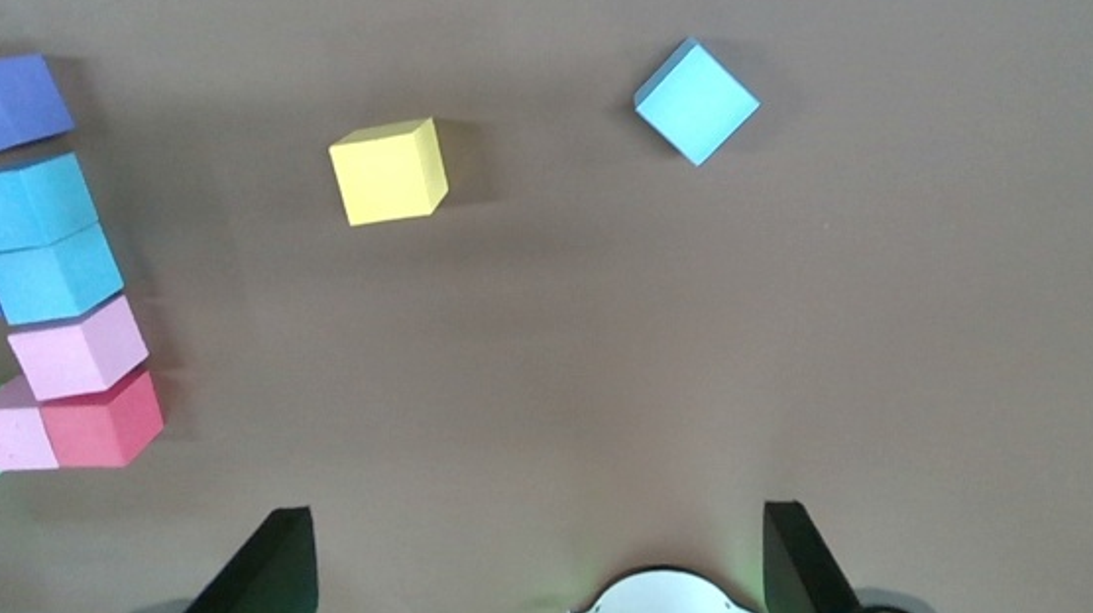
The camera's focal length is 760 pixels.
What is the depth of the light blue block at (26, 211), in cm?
57.0
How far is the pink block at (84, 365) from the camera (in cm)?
63.7
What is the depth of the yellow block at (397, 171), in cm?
54.3
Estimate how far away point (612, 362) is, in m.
0.65
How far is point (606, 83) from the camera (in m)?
0.57
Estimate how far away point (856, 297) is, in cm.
62.0
